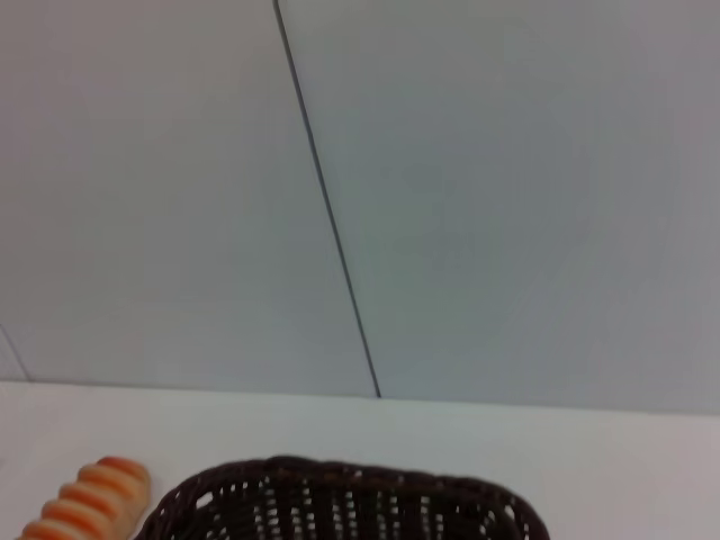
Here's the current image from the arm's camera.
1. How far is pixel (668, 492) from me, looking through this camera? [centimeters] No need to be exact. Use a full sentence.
From the viewpoint of this photo, pixel (668, 492) is 42 cm away.
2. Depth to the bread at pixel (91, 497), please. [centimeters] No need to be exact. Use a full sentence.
The distance between the lens and the bread at pixel (91, 497) is 47 cm.
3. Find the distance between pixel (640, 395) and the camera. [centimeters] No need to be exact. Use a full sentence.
The depth of pixel (640, 395) is 48 cm.
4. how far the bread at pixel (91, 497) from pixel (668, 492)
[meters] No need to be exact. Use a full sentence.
The vector from the bread at pixel (91, 497) to pixel (668, 492) has a length of 0.38 m.
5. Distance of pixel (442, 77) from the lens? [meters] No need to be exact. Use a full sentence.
The depth of pixel (442, 77) is 0.41 m.
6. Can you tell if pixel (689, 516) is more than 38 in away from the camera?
no
